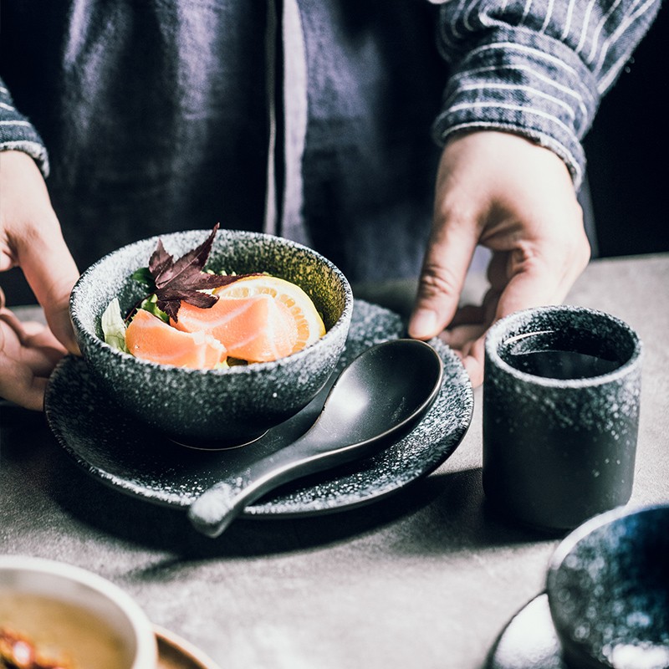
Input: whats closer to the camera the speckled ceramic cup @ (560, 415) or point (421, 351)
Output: speckled ceramic cup @ (560, 415)
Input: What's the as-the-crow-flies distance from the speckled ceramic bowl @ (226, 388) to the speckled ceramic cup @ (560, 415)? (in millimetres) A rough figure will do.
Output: 143
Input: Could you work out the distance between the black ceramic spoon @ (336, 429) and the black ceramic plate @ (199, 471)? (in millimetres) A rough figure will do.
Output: 66
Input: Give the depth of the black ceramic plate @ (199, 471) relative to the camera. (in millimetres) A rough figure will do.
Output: 544
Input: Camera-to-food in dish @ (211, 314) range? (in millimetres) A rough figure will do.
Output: 571
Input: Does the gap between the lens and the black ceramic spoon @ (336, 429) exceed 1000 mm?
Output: No.
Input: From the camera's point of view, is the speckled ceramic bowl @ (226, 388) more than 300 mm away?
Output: Yes.
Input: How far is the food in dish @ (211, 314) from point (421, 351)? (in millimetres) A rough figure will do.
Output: 104
